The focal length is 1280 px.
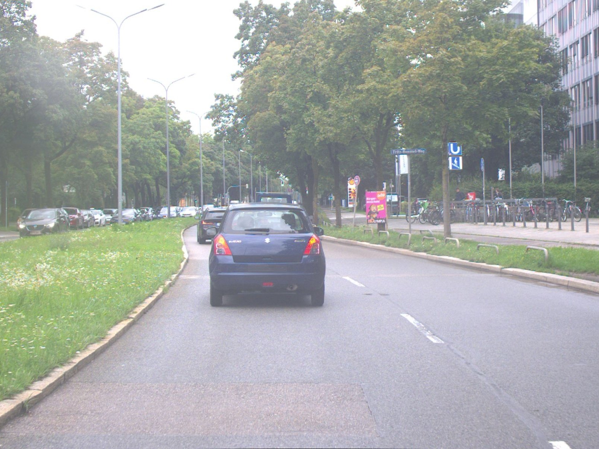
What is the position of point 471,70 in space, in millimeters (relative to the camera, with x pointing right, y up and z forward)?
(4920, 4400, 36741)

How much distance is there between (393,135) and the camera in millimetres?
49622

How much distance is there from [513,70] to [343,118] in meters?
20.4

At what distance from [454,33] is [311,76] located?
2363cm

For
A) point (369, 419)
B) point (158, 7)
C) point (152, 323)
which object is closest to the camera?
point (369, 419)

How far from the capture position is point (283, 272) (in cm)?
1749

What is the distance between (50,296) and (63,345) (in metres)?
4.00

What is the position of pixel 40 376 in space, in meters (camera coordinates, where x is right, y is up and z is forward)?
(-2.07, -1.21, 10.25)

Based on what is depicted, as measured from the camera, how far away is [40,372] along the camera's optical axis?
1036cm

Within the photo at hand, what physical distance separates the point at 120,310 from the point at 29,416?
6513mm

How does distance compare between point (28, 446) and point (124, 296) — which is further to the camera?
point (124, 296)

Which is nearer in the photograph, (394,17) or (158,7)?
(394,17)

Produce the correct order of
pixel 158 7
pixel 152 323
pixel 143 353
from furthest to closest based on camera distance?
pixel 158 7 → pixel 152 323 → pixel 143 353

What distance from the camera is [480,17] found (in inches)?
1579

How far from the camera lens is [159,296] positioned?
18.7 m

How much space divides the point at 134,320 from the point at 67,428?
6.89 m

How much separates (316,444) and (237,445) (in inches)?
20.9

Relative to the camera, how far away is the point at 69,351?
11540mm

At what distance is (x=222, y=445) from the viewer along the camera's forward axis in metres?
8.09

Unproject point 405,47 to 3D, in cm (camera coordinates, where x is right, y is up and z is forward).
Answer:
(320, 533, 3887)

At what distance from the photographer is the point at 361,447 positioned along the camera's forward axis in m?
8.01

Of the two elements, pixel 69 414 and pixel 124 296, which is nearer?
pixel 69 414

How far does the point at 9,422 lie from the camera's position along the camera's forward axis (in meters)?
8.41
